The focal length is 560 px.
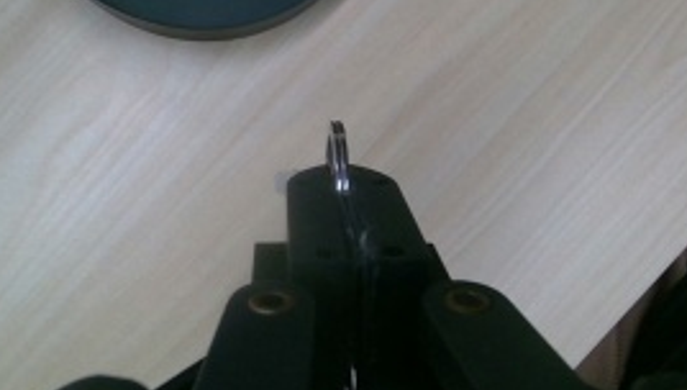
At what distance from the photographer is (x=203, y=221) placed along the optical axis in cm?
23.8

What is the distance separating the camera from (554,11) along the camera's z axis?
261 mm

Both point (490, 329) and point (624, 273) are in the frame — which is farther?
point (624, 273)

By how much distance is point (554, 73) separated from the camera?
264 mm

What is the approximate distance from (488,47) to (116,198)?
17.7 cm

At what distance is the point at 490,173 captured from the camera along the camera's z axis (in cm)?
26.2

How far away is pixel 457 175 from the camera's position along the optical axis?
259 mm

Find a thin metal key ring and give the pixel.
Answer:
[337,152]

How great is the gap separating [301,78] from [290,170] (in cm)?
4.0

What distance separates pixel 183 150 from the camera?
0.233 m

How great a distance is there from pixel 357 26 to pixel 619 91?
12.7 cm

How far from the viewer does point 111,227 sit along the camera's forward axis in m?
0.230

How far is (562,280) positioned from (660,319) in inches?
4.20

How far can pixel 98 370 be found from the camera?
0.235 metres

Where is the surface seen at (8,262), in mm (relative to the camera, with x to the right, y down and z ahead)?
(-142, 29, 223)

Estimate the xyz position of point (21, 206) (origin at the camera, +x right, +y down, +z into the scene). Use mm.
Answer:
(-136, 5, 221)

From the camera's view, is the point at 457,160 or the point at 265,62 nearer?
the point at 265,62
